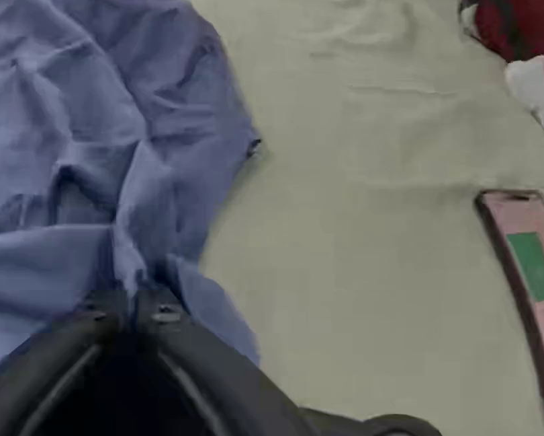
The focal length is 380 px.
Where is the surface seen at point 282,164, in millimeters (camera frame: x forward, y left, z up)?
(238, -7, 32)

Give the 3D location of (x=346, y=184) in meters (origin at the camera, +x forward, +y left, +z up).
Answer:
(0.240, -0.046, 0.019)

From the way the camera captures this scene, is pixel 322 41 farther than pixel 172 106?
Yes

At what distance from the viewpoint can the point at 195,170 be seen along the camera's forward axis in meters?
0.206

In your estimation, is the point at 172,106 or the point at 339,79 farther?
the point at 339,79

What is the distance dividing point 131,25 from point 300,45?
16.7 centimetres

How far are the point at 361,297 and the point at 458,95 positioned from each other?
0.857 feet

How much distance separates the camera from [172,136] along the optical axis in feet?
0.704

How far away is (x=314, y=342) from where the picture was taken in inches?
6.83

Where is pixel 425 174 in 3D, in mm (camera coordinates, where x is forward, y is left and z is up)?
(265, -110, 24)

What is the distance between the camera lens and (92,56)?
0.226 m

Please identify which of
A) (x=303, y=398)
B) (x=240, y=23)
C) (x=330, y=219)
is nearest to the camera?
(x=303, y=398)

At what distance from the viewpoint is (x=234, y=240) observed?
19.5cm

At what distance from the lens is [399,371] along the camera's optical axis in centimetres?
17.3

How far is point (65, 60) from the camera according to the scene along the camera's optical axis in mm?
220

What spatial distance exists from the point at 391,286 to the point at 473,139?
7.13 inches

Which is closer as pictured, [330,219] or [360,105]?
[330,219]

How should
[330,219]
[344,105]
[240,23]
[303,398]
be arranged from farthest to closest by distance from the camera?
[240,23]
[344,105]
[330,219]
[303,398]

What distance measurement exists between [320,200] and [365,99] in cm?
12.7

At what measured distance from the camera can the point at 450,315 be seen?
0.198 metres

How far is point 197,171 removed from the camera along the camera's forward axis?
0.676ft

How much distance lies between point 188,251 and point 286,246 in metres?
0.053

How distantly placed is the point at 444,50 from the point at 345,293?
36.9 centimetres
